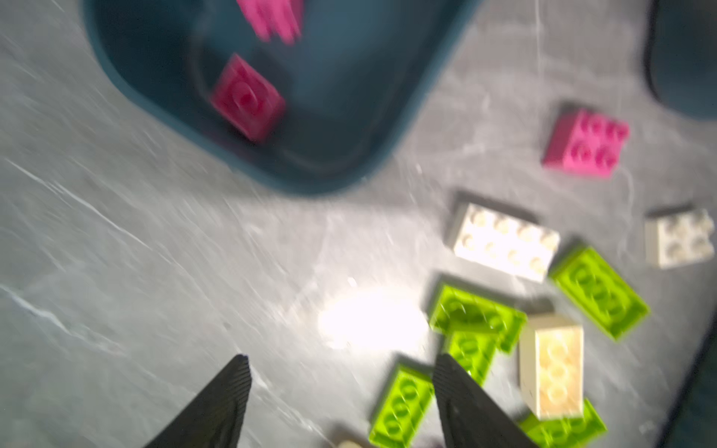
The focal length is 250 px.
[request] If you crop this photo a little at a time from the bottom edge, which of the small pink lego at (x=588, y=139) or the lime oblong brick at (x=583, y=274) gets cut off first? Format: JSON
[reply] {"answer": "the lime oblong brick"}
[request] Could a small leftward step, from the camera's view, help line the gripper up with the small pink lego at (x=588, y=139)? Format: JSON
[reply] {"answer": "no"}
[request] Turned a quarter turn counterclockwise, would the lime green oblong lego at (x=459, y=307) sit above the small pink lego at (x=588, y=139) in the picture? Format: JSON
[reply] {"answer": "no"}
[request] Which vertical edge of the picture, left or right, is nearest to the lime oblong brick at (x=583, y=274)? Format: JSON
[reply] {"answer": "right"}
